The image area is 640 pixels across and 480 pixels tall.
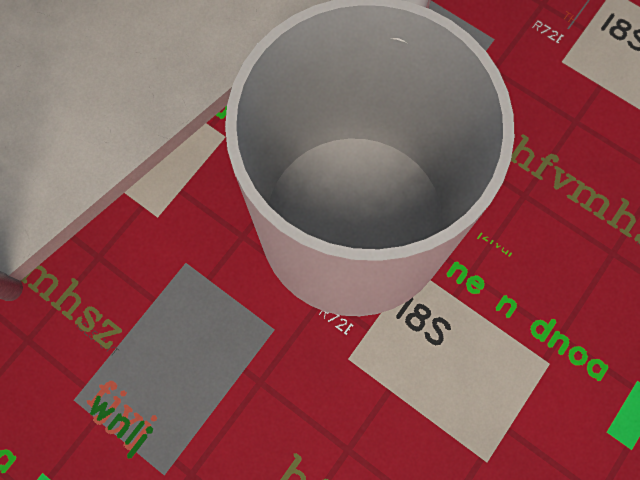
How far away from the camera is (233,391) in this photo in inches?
9.71

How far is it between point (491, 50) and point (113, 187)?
17.6 cm

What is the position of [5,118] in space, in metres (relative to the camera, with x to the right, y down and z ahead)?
(-0.133, -0.051, 0.267)

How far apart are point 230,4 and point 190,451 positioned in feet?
0.622

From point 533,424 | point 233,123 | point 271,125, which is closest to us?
point 233,123

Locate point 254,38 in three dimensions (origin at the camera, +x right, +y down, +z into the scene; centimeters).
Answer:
(-2.9, -8.8, 27.7)

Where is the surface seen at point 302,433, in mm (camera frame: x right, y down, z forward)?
(-7, 74, 242)

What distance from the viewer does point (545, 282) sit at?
0.844 feet

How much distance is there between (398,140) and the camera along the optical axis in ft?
0.854

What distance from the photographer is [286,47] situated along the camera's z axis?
0.188 m

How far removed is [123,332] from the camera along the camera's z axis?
25.3cm

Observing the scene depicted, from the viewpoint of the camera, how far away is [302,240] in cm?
16.4

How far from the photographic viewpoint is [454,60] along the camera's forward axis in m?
0.189

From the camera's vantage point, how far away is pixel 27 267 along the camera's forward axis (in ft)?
0.838

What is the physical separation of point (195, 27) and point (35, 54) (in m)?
0.070

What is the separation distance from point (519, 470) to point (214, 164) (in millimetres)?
173

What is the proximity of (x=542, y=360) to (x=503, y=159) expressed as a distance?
11.2cm

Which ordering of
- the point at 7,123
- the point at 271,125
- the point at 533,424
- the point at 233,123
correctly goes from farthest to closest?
1. the point at 7,123
2. the point at 533,424
3. the point at 271,125
4. the point at 233,123

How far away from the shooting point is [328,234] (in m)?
0.259

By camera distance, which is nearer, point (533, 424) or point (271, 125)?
point (271, 125)
